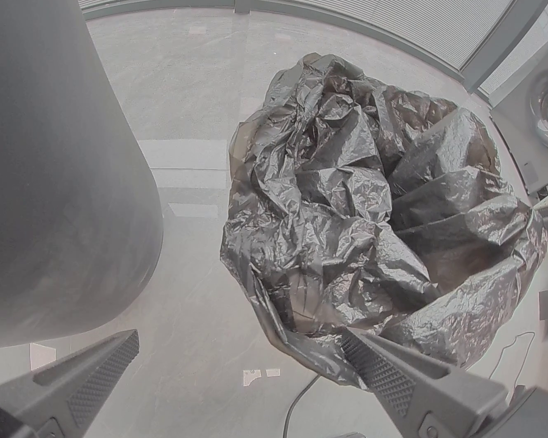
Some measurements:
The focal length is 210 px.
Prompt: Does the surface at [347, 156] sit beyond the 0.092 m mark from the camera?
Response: Yep.

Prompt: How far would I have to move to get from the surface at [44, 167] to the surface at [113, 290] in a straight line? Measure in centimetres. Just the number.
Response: 16.4

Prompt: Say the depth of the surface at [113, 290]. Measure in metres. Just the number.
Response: 0.176

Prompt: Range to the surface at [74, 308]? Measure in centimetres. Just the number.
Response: 12.5

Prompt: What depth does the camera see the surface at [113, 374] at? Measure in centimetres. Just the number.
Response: 5.2

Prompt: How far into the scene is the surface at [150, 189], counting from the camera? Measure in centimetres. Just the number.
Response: 23.9

